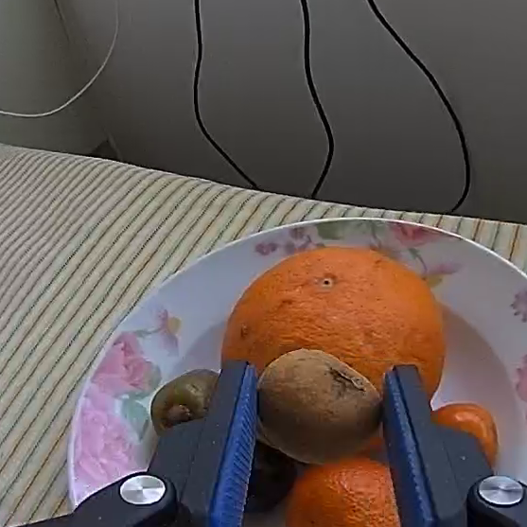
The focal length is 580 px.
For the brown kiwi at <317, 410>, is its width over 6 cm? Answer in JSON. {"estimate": false}
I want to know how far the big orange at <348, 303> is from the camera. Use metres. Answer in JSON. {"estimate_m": 0.17}
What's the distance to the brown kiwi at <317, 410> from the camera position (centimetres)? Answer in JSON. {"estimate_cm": 11}
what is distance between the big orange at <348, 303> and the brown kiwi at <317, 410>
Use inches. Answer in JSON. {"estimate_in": 2}
